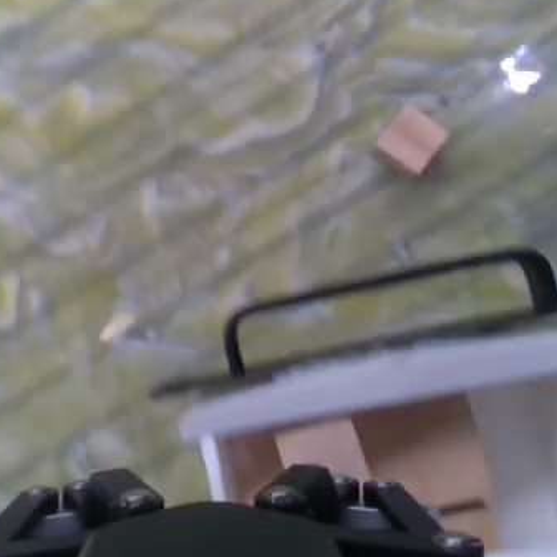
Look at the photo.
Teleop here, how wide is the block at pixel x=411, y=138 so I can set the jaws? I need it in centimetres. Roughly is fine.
3
